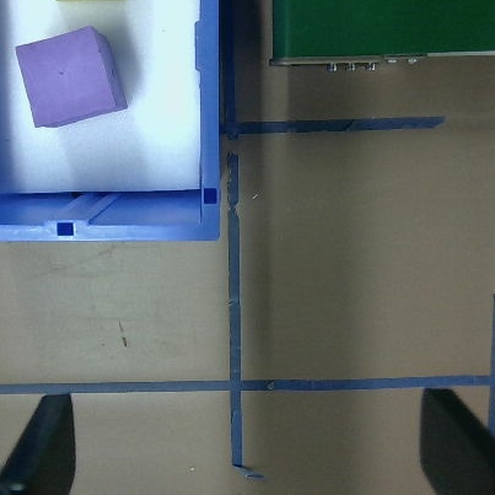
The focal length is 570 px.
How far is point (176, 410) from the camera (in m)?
0.535
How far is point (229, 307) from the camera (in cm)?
51.9
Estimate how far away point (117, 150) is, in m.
0.465
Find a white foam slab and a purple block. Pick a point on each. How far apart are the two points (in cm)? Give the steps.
White foam slab: at (139, 148), depth ≈ 46.5 cm
Purple block: at (68, 70), depth ≈ 40.3 cm
Gap across the image ≈ 6.6 cm
Depth gap = 46.5 − 40.3 = 6.2 cm
Straight-line distance = √(gap across the image² + depth gap²) = √(6.6² + 6.2²) = 9.1 cm
